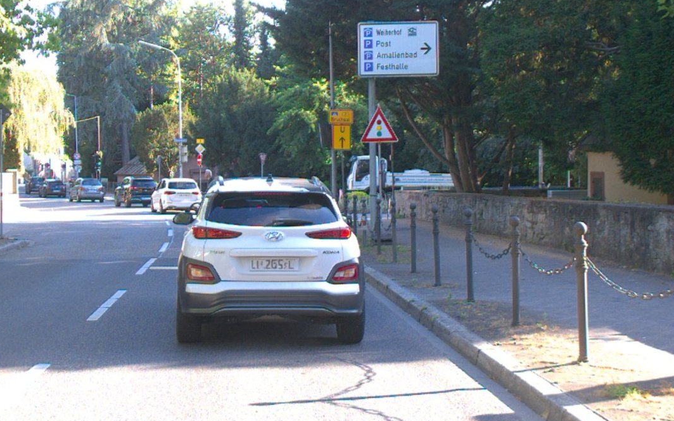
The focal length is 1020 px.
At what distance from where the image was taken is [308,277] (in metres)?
9.22

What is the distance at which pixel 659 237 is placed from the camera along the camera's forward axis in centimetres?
1482

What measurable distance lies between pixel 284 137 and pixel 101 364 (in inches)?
2334

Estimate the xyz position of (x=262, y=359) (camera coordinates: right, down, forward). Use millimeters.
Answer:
(-648, 1237, 8909)

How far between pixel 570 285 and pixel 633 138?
8.87 m

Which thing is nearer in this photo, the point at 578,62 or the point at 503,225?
the point at 503,225

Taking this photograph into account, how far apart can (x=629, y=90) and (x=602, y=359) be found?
13.9 meters

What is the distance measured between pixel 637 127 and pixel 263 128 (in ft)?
160

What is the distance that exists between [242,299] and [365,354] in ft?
4.00

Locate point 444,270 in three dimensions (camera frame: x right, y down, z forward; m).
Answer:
(1.68, 0.90, 16.28)

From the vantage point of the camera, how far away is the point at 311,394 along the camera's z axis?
7466 mm

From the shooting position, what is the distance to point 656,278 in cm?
1399

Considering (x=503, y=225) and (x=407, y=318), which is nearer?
(x=407, y=318)

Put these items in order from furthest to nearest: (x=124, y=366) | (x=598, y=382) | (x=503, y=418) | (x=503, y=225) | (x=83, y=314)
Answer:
(x=503, y=225)
(x=83, y=314)
(x=124, y=366)
(x=598, y=382)
(x=503, y=418)

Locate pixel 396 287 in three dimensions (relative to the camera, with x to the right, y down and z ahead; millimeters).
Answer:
(813, 994, 14136)

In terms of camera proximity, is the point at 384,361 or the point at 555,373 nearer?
the point at 555,373

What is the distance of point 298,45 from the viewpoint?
35952 millimetres

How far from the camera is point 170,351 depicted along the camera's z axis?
9257mm

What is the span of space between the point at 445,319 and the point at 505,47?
13.0 m

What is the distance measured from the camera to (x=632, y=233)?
15.9 meters

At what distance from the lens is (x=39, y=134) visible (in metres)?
43.8

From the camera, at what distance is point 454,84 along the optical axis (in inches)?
1206

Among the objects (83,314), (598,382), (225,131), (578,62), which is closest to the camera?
(598,382)
